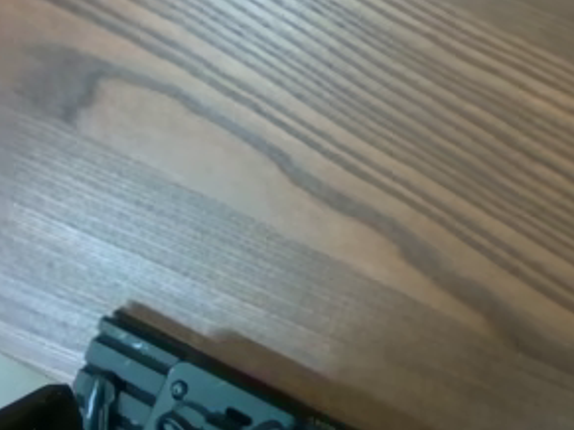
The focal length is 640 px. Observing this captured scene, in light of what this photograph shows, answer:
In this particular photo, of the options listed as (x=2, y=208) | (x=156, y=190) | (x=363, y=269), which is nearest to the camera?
(x=363, y=269)

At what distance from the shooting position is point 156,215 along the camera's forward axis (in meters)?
0.38

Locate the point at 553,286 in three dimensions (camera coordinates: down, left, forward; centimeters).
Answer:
(3.9, -14.3, 32.9)

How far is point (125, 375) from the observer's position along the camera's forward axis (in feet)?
1.22

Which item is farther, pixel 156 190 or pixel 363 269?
pixel 156 190

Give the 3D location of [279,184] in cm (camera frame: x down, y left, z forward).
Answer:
(-1.7, 0.3, 36.2)

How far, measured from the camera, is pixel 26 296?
0.41m

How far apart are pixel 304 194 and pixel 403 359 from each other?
0.11 metres

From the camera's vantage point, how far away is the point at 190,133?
0.37 meters

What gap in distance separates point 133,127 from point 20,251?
3.99 inches

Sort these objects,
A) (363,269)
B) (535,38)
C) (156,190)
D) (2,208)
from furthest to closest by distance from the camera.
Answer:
(2,208)
(156,190)
(363,269)
(535,38)

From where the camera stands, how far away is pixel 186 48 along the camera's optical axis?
36.7 centimetres

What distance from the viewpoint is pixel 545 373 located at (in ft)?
1.10

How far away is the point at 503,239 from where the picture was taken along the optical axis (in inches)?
13.11

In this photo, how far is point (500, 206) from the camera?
1.089 feet

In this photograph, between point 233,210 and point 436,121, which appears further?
point 233,210

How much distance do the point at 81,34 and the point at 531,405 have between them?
326mm

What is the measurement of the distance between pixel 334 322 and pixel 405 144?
0.11 meters

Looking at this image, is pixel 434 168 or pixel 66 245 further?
pixel 66 245

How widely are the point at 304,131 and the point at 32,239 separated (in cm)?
17.4

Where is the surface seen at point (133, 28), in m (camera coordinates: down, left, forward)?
(-0.105, 0.084, 0.374)

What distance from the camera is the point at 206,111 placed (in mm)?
368

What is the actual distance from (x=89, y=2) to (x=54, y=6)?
0.02 metres
